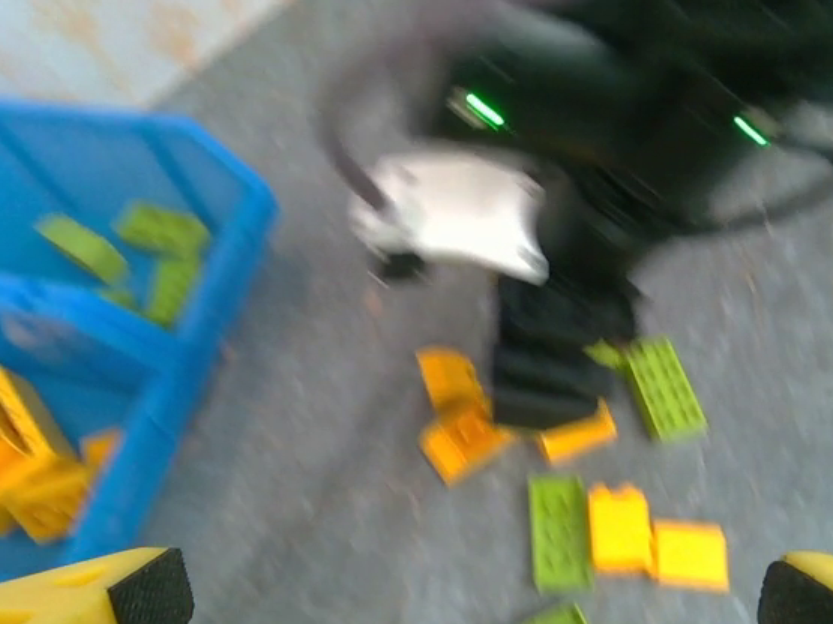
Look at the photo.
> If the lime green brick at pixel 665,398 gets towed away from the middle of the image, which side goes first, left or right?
right
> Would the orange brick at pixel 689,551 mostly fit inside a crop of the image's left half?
no
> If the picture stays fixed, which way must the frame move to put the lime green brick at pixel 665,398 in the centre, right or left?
right
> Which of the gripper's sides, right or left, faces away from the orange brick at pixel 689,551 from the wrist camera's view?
left
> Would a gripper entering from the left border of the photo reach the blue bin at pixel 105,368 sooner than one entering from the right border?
yes
